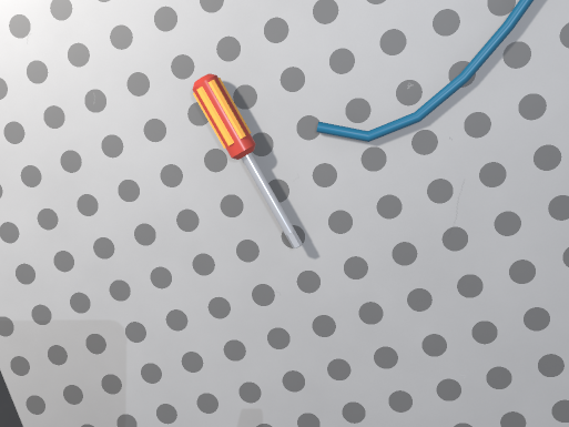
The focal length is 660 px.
- What's the distance from my viewpoint to pixel <280, 336>? In millimetres, please.
- Seen from the camera, pixel <280, 336> lies at a depth of 428 millimeters.
- i need the depth for the screwdriver at <237, 141>
In millimetres, please.
- Along the camera's viewing axis, the screwdriver at <237, 141> is 390 millimeters out.
- What's the distance between the screwdriver at <237, 141> and pixel <280, 336>? In millimetres, please.
- The direct distance between the screwdriver at <237, 141> and pixel <280, 336> works out to 130 millimeters.
